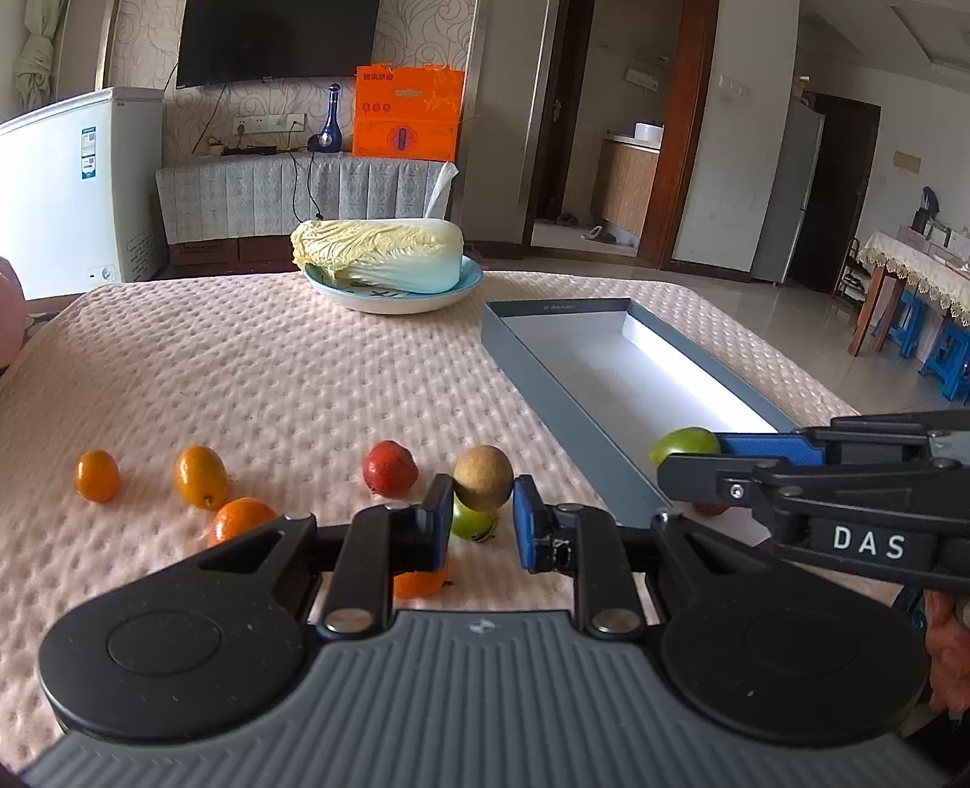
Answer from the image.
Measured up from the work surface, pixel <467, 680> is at 5.5 inches.
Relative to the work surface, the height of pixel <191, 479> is 0.9 inches.
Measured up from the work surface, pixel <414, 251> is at 2.3 inches.
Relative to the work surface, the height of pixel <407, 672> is 5.4 inches.
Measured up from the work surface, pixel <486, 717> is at 5.5 inches.
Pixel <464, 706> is 5.5 inches above the work surface.
